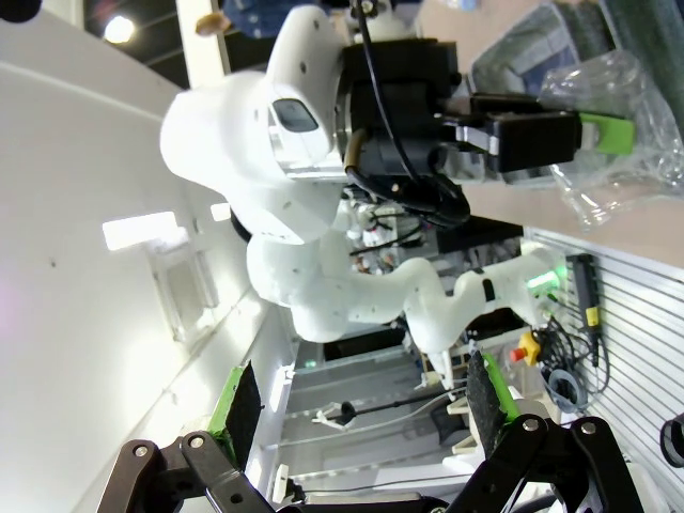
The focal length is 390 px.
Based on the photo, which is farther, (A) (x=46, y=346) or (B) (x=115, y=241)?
(B) (x=115, y=241)

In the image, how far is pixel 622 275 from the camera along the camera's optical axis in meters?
0.62

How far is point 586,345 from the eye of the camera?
775mm

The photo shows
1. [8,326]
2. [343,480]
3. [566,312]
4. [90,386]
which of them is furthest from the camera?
[343,480]

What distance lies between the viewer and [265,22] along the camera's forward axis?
2.28 meters

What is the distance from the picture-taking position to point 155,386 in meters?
2.35

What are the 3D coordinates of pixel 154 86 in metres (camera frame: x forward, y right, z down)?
(3.292, -1.838, -1.779)

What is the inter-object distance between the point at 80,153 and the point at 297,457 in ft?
11.33

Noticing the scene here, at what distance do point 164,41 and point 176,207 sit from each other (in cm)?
346.1

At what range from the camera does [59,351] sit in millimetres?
1540

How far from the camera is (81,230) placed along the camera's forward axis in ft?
6.37

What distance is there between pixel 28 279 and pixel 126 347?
34.20 inches

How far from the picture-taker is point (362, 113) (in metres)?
0.22

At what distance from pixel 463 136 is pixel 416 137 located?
0.089ft

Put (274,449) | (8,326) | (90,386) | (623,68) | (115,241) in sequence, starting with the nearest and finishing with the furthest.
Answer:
1. (623,68)
2. (8,326)
3. (90,386)
4. (115,241)
5. (274,449)

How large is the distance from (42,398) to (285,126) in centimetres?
184.9

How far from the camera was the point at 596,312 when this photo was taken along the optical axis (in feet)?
2.34

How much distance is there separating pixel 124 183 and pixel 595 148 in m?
2.98

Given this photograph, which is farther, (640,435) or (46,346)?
(46,346)

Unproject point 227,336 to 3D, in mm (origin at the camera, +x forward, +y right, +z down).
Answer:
(3915, -1174, 726)

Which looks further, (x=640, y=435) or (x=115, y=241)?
(x=115, y=241)

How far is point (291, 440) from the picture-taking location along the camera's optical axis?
4129 millimetres

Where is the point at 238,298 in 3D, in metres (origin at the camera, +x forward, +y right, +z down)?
(4.601, -1.220, 0.392)
